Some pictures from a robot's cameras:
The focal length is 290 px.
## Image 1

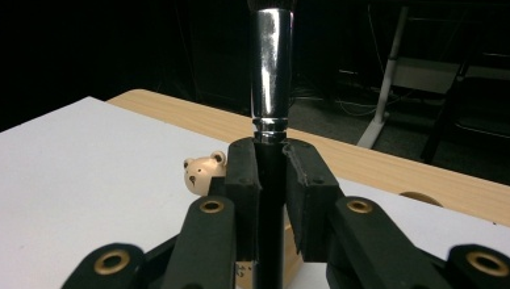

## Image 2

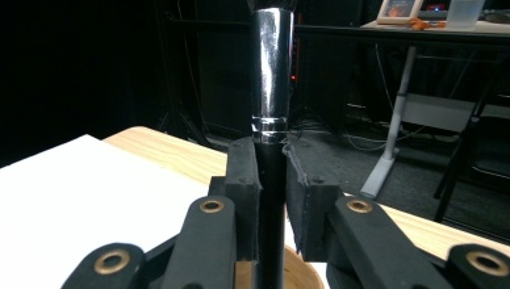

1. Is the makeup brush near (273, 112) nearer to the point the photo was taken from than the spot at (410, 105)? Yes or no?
yes
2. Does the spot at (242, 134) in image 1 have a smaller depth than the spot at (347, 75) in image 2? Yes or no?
yes
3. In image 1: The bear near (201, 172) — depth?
approximately 0.174 metres
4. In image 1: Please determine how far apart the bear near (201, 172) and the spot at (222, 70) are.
approximately 1.522 metres
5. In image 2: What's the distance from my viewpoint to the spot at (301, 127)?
approximately 2.030 metres
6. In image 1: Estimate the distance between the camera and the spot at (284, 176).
approximately 0.088 metres
